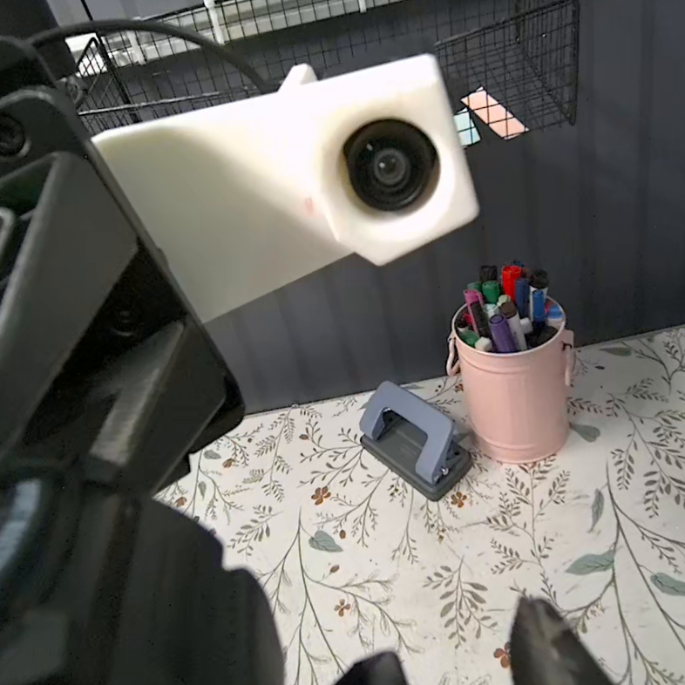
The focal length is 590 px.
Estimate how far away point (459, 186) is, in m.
0.119
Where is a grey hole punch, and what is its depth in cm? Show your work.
Pixel: (409, 431)
Edges: (368, 402), (461, 476)
Span in pixels = sqrt((461 - 368)**2 + (476 - 402)**2) = 119 px
True span ~ 11.0 cm
Depth = focal length * true span / span in pixels = 590 * 11.0 / 119 = 54.5 cm
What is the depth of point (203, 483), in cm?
58.1
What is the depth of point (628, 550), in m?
0.435
